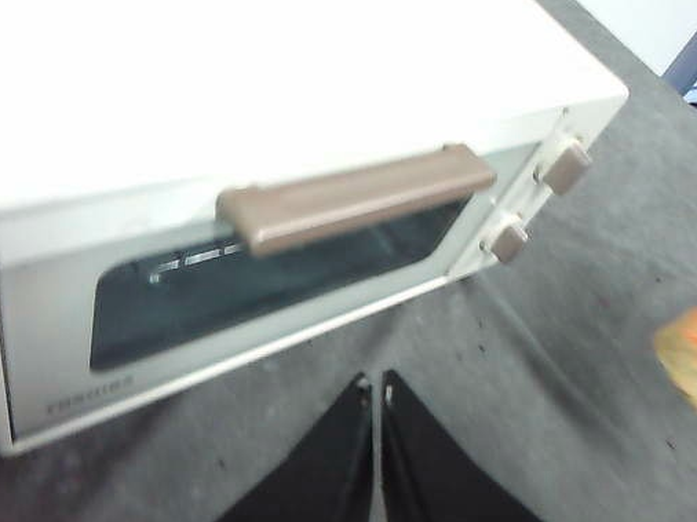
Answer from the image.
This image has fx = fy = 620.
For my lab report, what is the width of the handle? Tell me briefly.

Something like 27mm.

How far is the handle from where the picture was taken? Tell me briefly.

Approximately 258mm.

